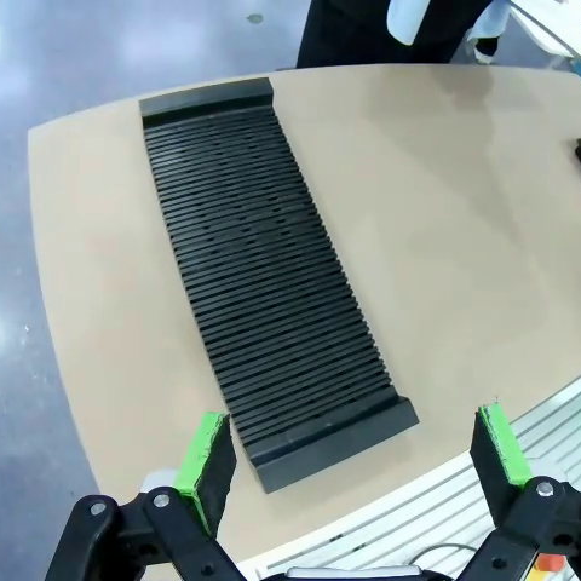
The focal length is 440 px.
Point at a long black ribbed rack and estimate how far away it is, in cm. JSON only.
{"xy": [311, 398], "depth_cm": 45.0}
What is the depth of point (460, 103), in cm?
71.6
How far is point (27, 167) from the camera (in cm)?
126.2
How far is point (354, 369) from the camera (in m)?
0.474
